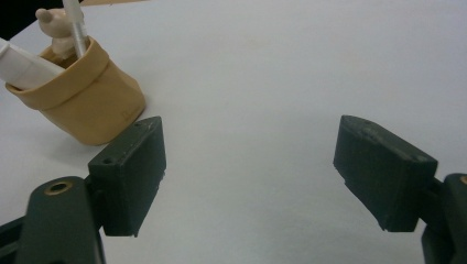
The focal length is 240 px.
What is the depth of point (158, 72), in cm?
28.7
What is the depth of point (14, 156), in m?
0.255
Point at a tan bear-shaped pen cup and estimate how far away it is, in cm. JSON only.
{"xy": [89, 101], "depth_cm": 19.9}
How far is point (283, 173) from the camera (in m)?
0.168
